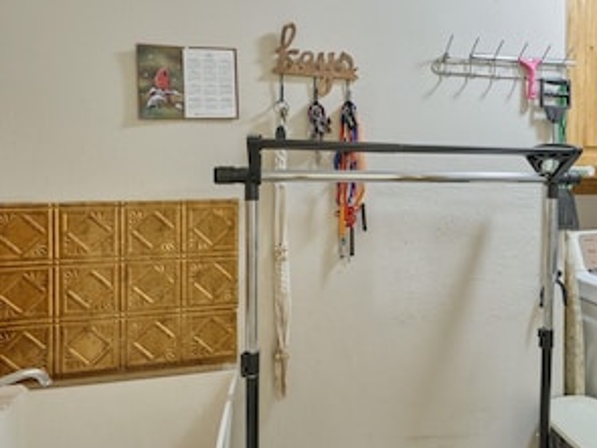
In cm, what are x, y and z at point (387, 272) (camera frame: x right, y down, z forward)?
(28, 14, 140)

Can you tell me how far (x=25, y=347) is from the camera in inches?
52.3

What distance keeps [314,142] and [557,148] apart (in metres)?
0.68

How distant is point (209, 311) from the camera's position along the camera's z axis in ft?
4.45

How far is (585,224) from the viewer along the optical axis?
187 cm

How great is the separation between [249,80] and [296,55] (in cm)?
14

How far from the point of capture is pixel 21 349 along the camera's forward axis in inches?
52.3

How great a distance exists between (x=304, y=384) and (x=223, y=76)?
872 mm

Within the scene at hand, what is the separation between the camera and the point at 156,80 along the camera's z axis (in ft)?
4.21

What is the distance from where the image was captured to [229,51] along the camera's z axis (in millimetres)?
1287

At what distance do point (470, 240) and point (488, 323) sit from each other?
0.27 meters

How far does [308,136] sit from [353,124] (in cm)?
13

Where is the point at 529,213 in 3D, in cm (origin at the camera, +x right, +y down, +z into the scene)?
(76, -3, 142)

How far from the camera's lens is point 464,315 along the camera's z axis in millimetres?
1437

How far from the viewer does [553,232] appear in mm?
1278

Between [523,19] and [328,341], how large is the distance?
1165 millimetres

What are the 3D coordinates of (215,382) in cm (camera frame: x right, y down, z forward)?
(-18, 39, 133)

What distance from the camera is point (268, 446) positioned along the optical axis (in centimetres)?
142
